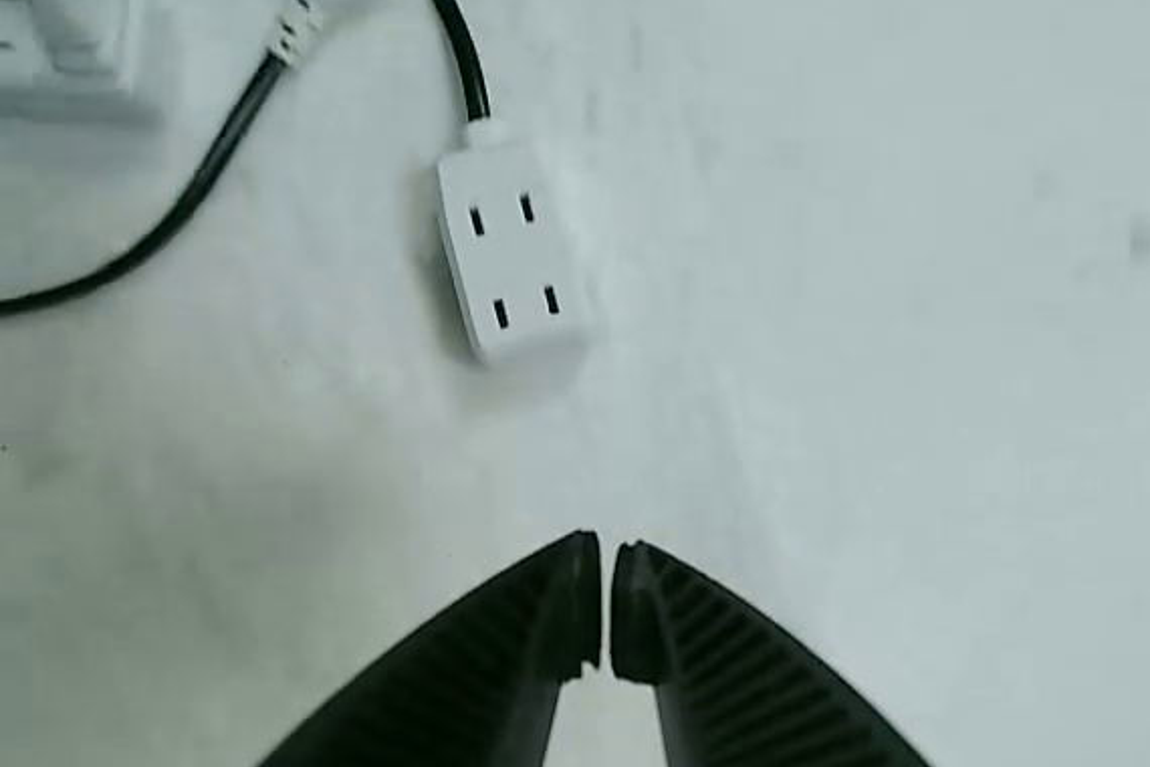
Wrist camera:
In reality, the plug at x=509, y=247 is 2.8 cm wide.
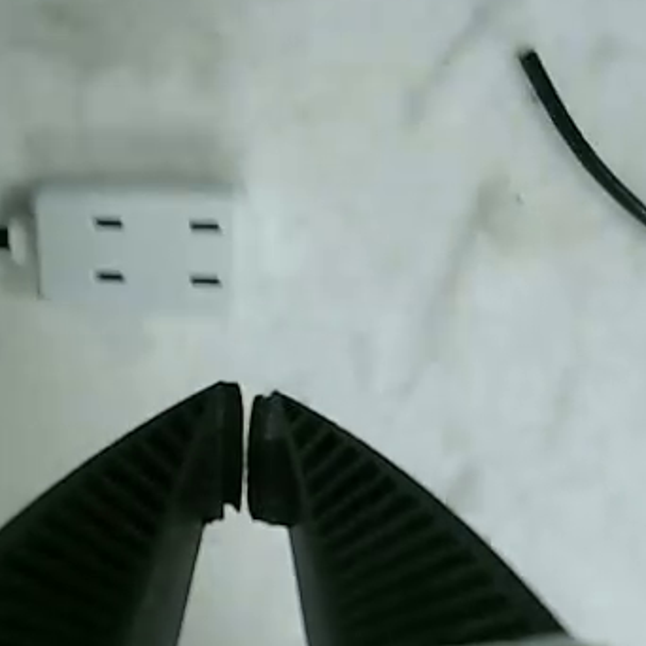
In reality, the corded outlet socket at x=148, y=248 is 2.8 cm wide.
